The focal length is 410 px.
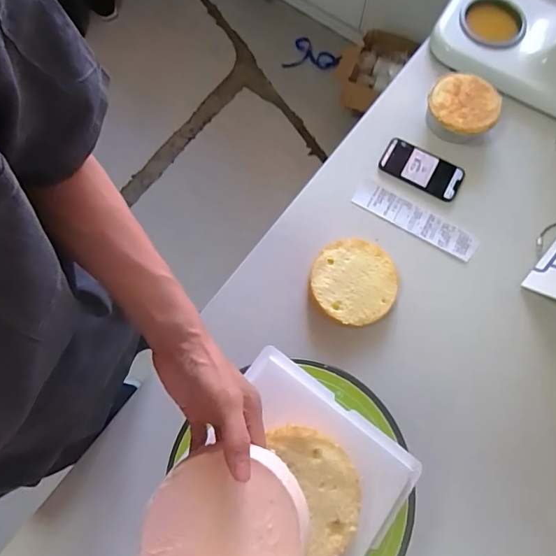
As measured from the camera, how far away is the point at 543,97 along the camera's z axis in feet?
2.505

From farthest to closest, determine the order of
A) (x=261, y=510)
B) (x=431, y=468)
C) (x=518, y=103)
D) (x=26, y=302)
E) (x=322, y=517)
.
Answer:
(x=518, y=103) > (x=431, y=468) > (x=322, y=517) > (x=261, y=510) > (x=26, y=302)

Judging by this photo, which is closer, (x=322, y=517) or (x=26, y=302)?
(x=26, y=302)

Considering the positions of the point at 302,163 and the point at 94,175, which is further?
the point at 302,163

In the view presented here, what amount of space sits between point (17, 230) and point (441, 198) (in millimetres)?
664

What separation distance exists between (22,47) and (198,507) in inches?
15.17

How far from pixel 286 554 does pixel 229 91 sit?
1612 mm

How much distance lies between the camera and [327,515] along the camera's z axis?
0.456 m

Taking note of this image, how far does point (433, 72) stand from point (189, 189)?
1.093 metres

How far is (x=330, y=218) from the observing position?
0.854 m

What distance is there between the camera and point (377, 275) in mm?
674

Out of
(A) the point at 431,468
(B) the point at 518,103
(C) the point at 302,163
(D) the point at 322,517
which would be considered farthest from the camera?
(C) the point at 302,163

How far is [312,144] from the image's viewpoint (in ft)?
5.265

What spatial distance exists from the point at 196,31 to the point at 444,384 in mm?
1765

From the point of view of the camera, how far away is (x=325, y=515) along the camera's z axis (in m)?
0.456

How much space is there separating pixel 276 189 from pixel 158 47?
87.1cm

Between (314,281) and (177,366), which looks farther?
(314,281)

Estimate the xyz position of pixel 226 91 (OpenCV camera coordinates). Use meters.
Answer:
(-0.202, -0.747, 1.605)

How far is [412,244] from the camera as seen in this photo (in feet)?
2.625

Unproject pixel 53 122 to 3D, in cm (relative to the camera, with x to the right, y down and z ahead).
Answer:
(-18.1, -12.7, 33.4)

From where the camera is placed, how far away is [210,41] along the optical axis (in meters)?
1.770

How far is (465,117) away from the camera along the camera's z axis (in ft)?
2.338

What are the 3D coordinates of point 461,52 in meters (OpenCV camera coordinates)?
(0.365, -0.449, 0.777)
